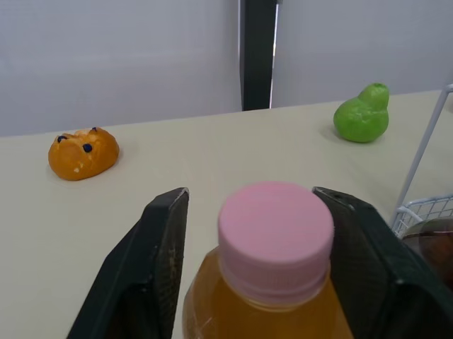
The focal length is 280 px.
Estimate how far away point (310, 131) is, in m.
0.455
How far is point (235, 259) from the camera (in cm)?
6.6
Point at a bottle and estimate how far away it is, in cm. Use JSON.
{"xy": [262, 286], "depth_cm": 6.5}
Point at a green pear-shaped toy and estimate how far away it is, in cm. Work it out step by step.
Position in the image: (361, 118)
Edges: (354, 97), (380, 135)
Size in the image = sqrt((380 - 354)^2 + (135 - 97)^2) = 46 px
Real size ≈ 6.7 cm
Depth = focal length * real size / size in the image = 280 * 6.7 / 46 = 40.8 cm
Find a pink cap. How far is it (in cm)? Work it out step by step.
Position in the image: (276, 226)
Edges: (276, 181), (276, 304)
Size in the image = 304 - 181 = 123 px
Real size ≈ 3.1 cm
Depth = focal length * real size / size in the image = 280 * 3.1 / 123 = 7.1 cm
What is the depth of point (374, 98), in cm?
38.5
